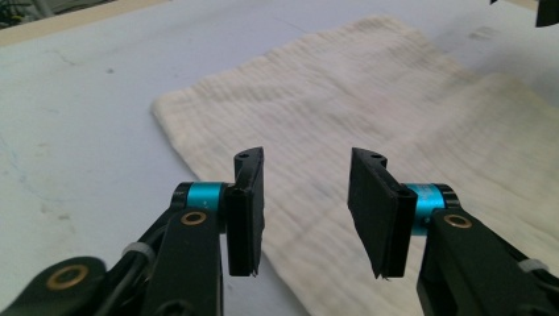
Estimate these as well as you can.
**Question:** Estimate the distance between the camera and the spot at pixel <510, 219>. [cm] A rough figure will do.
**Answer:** 19 cm or so.

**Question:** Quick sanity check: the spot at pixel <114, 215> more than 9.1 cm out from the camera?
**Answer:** Yes

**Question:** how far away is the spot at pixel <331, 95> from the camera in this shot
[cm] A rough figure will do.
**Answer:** Around 25 cm.

